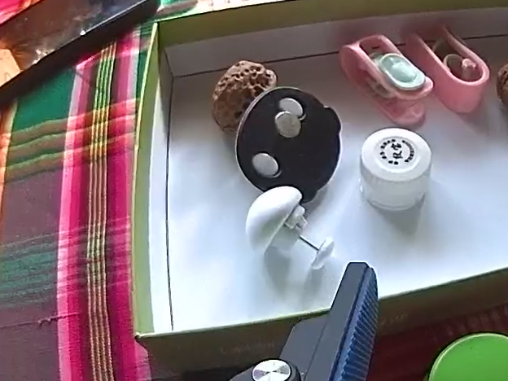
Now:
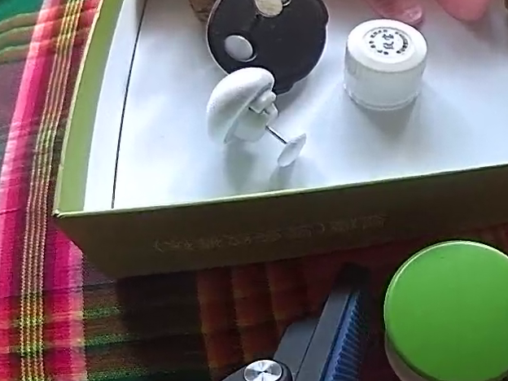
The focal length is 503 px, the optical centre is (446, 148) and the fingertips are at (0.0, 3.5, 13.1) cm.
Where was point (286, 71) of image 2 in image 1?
[309, 183]
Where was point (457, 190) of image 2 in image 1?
[467, 289]
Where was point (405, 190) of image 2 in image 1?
[423, 295]
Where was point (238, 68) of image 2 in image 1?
[269, 187]
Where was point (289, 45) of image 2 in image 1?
[310, 159]
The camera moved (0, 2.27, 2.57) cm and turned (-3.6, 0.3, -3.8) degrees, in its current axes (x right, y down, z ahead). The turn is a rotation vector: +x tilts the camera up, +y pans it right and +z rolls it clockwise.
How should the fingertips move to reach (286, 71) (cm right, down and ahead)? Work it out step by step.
Match in image 1: (309, 183)
Lens distortion: small
With the camera's turn undone = (309, 183) rotated by (3.6, -0.3, 3.8) degrees = (305, 142)
Disparity in y = 142 - 71 = 71 px
Pixels from centre = 142 - 148 = -6 px
Depth = (focal length · move down - pixels from centre · move ahead) / disparity = (503 · 2.27 - (-6) · 2.57) / 71 = (1141.81 - (-15.42)) / 71 = 1157.23 / 71 = 16.3 cm
Right of the camera ≈ -5.5 cm
Down from the camera ≈ -2.6 cm
Offset = (right, down, depth) - fingertips = (-5.5, -2.6, 16.3) - (0.0, 3.5, 13.1) = (-5.5, -6.1, 3.2) cm
Between the fingers? no
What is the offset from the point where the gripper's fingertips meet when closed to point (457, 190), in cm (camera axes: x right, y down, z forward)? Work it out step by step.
Match in image 1: (467, 289)
Lens distortion: small
With the camera's turn undone = (467, 289) rotated by (3.6, -0.3, 3.8) degrees = (456, 256)
Disparity in y = 256 - 190 = 66 px
Pixels from centre = 256 - 148 = 108 px
Depth = (focal length · move down - pixels from centre · move ahead) / disparity = (503 · 2.27 - 108 · 2.57) / 66 = (1141.81 - 277.56) / 66 = 864.25 / 66 = 13.1 cm
Right of the camera = (x - centre x) · depth / focal length = (457 - 446) · 13.1 / 503 = 0.3 cm
Down from the camera = (y - centre y) · depth / focal length = (190 - 148) · 13.1 / 503 = 1.1 cm
Offset = (right, down, depth) - fingertips = (0.3, 1.1, 13.1) - (0.0, 3.5, 13.1) = (0.3, -2.4, 0.0) cm
Between the fingers? no
